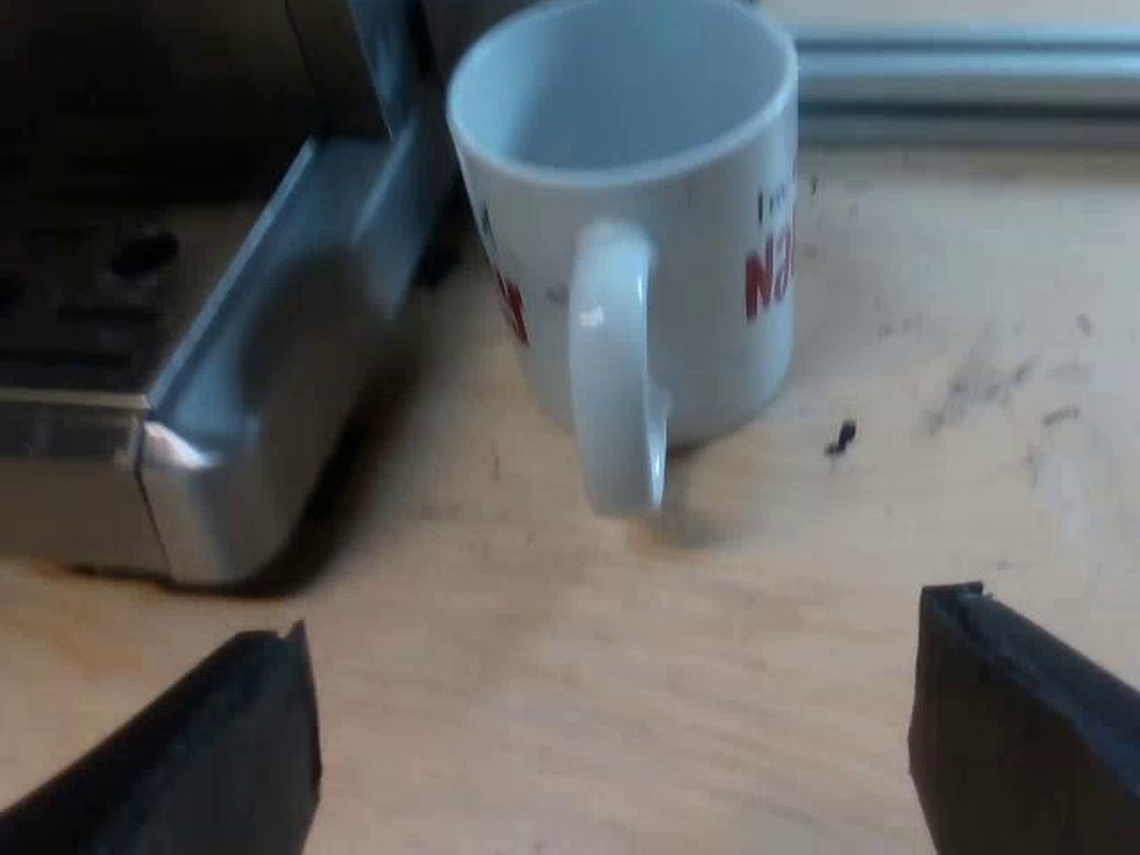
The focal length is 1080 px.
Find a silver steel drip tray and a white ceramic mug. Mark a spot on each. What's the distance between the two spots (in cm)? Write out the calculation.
Silver steel drip tray: pixel (268, 392), depth ≈ 26.5 cm
White ceramic mug: pixel (695, 303), depth ≈ 25.8 cm
Offset in the image plane ≈ 10.5 cm
Depth offset = 26.5 - 25.8 = 0.7 cm
Total distance = sqrt(offset in the image plane^2 + depth offset^2) = sqrt(10.5^2 + 0.7^2) = 10.5 cm
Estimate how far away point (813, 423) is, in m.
0.300
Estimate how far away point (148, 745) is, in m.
0.081
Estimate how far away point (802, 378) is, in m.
0.311
